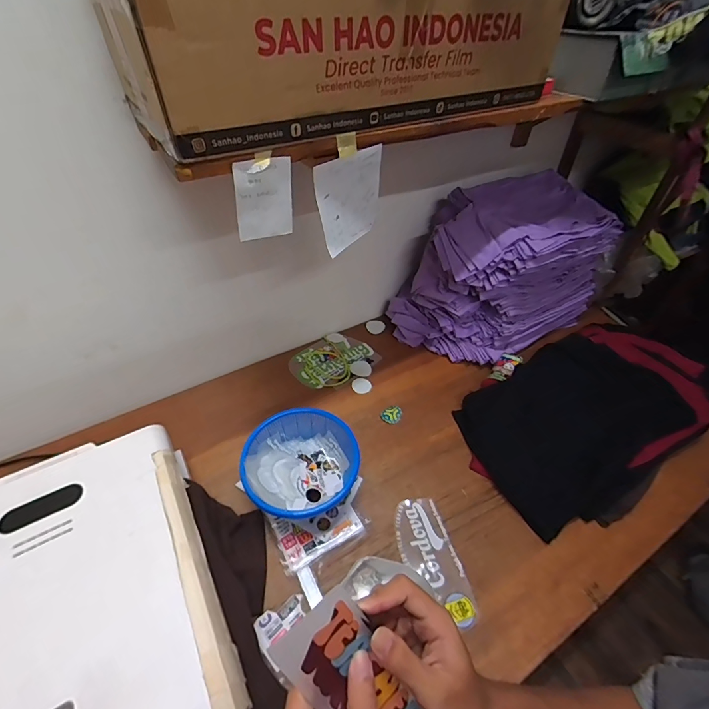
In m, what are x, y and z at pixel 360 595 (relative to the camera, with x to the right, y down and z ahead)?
(0.012, 0.445, 0.694)

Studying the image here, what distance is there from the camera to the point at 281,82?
0.427 m

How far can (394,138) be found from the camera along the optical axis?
0.549 meters

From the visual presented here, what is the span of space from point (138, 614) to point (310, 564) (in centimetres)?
30.1

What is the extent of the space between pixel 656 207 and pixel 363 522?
129.9cm

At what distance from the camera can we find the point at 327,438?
86.2 centimetres

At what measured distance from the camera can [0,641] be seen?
1.680 ft

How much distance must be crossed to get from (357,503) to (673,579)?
1.417 metres

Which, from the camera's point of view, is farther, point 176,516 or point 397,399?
point 397,399

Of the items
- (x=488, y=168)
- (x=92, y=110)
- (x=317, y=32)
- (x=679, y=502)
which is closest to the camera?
(x=317, y=32)

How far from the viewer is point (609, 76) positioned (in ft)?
2.090

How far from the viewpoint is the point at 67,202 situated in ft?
2.588

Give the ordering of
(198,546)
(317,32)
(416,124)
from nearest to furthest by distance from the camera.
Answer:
(317,32) → (416,124) → (198,546)

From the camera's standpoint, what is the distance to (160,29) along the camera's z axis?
13.82 inches

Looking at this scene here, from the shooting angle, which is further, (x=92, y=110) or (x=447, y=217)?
(x=447, y=217)

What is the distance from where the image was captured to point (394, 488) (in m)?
0.854

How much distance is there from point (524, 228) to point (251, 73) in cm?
68.9

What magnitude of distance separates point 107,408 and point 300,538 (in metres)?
0.627

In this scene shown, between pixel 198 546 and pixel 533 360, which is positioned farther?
pixel 533 360

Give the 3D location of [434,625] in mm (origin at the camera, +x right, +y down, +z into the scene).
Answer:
(60, 206, 285)

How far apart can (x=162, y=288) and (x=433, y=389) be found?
2.522ft

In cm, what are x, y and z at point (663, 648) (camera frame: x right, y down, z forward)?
(105.5, 100.2, 128.2)

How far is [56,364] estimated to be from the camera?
2.926 feet
